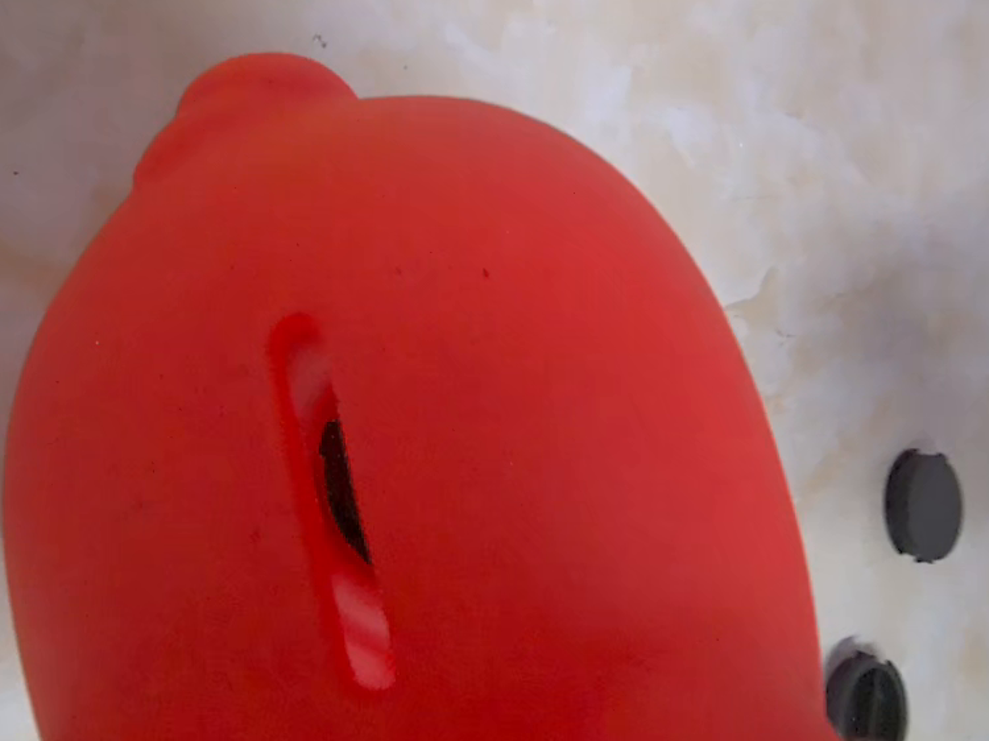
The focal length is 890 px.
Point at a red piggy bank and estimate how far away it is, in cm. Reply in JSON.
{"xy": [509, 653], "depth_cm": 8.0}
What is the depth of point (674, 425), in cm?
8.6
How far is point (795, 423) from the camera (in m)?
0.277
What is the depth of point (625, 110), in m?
0.251
